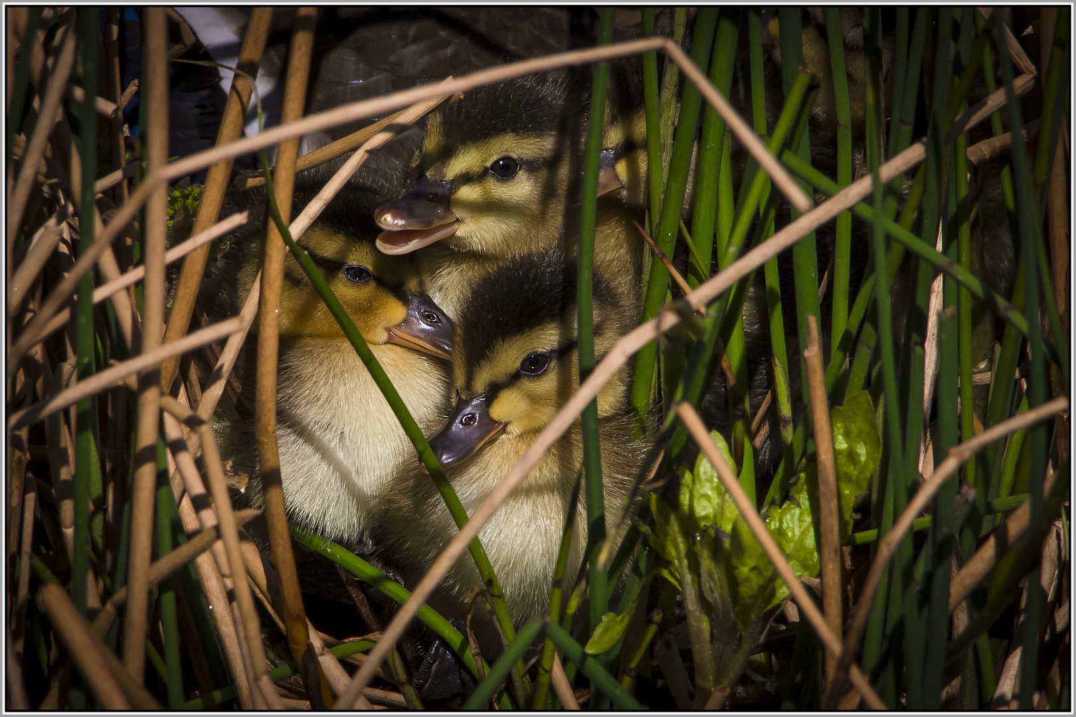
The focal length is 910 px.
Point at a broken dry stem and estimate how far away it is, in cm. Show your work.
Location: (269, 357)
Edge pixels: (301, 8), (312, 701)
Size in pixels = √((312 - 301)² + (701 - 8)²) = 693 px
True size ≈ 15.0 cm
Depth = focal length · true size / size in pixels = 910 · 15.0 / 693 = 19.7 cm
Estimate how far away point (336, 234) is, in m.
0.284
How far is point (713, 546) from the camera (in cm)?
18.1
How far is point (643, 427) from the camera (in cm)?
24.5
